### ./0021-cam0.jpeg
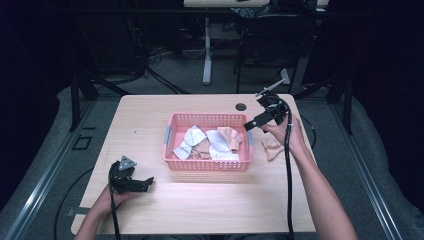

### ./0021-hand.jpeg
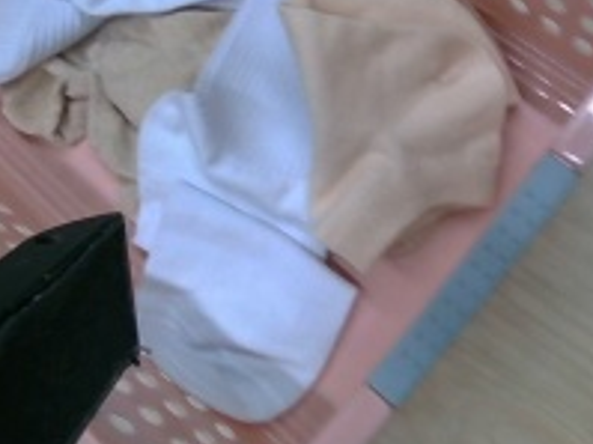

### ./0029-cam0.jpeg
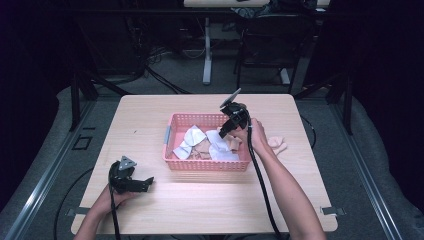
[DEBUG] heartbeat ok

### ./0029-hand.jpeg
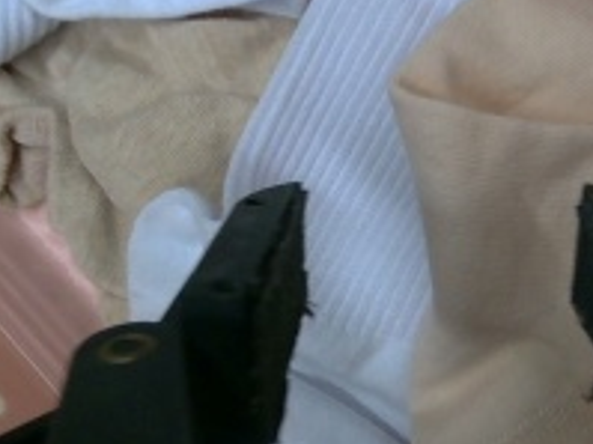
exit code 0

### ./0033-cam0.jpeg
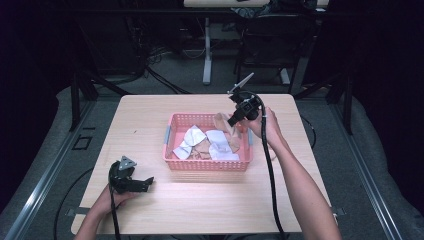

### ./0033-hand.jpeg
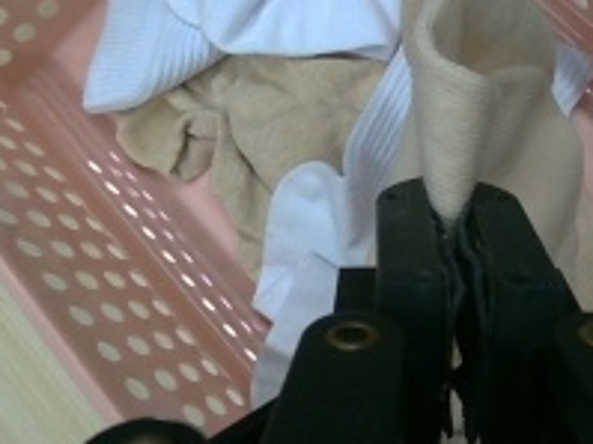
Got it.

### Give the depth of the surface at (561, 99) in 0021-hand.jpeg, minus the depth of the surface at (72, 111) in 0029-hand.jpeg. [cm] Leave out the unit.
6.6

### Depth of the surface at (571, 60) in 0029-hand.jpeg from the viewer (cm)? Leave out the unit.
12.0

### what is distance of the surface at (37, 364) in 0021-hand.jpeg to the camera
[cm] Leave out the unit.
7.2

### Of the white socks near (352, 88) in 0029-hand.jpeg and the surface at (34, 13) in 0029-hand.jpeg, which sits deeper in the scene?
surface at (34, 13) in 0029-hand.jpeg

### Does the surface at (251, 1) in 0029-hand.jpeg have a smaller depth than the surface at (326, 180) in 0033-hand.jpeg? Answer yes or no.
Yes.

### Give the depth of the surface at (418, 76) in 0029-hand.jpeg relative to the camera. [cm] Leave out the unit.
11.5

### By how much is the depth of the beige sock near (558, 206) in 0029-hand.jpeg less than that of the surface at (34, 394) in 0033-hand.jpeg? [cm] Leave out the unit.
17.8

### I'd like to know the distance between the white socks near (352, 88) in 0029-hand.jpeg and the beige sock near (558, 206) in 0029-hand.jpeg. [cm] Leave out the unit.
5.9

